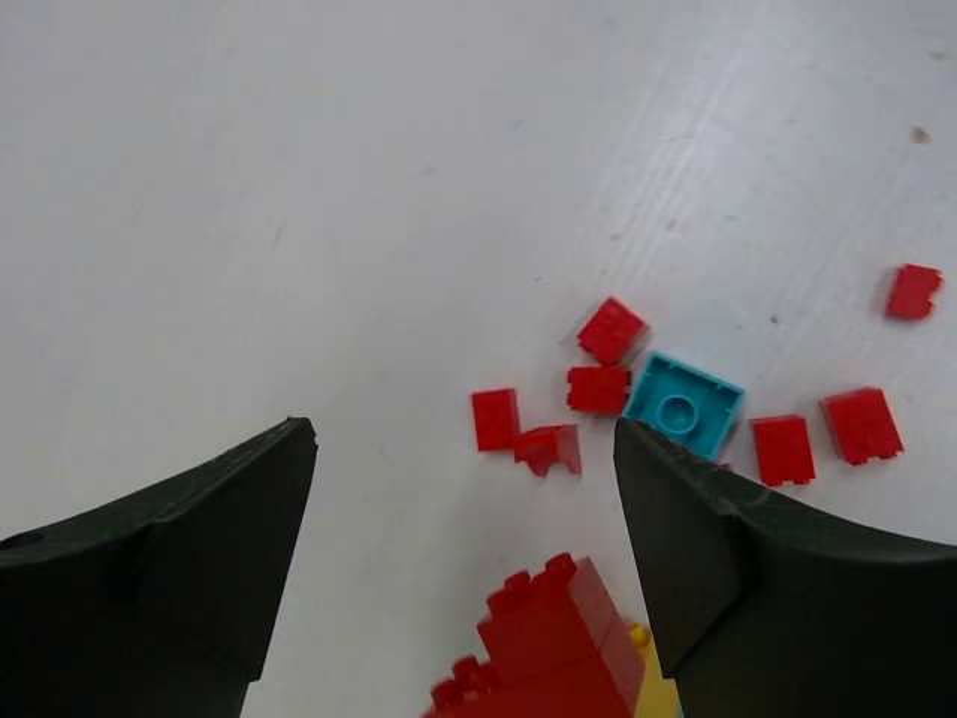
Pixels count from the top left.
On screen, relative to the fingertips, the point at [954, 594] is lower.
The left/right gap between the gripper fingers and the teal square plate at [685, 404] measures 72 mm right.
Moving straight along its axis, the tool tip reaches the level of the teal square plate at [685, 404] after 28 mm.
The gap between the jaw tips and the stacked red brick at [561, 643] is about 68 mm.
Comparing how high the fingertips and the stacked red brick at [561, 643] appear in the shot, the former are higher.
